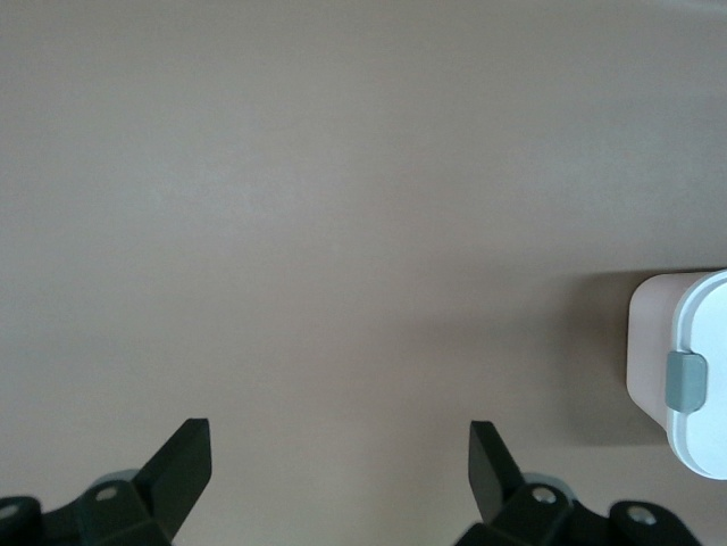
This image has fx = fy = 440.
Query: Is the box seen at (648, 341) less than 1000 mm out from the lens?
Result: yep
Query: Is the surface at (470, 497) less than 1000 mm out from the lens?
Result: yep
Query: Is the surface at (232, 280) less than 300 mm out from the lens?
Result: nope
